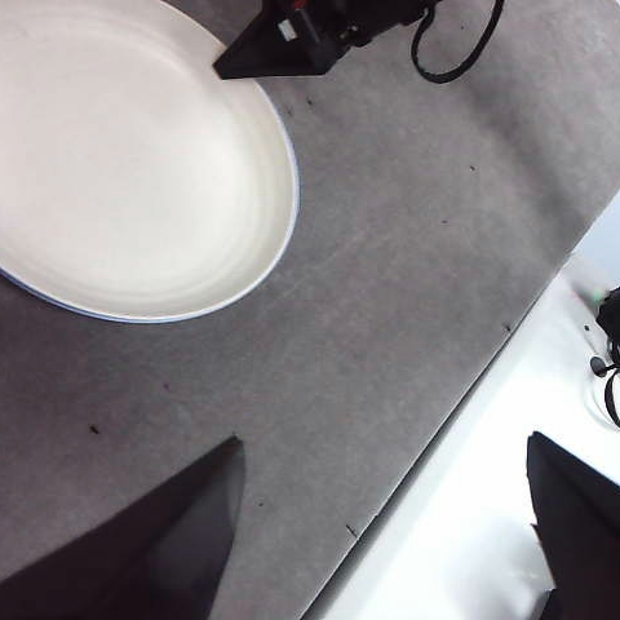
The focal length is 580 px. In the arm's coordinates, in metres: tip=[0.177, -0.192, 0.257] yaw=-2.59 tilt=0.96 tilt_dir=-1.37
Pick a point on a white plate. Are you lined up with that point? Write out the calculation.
White plate: at (132, 177)
Going straight down, the gripper lands at: (190, 571)
Gap right in the picture ≈ -0.074 m
Gap up in the picture ≈ 0.218 m
Picture right, in the arm's axes = (cos(yaw), sin(yaw)) = (cos(-2.59), sin(-2.59)) = (-0.852, -0.524)
Picture up, in the arm's axes = (-sin(yaw), cos(yaw)) = (0.524, -0.852)
Move = gap right · picture right + gap up · picture up = -0.074 · (-0.852, -0.524) + 0.218 · (0.524, -0.852) = (0.177, -0.147) m
Goal = tip + move = (0.177, -0.192) + (0.177, -0.147) = (0.354, -0.339) m
Distance to move = √(0.177² + (-0.147)²) = 0.230 m
Lined up (within 0.02 m)? 0.230 ≥ 0.02, so no
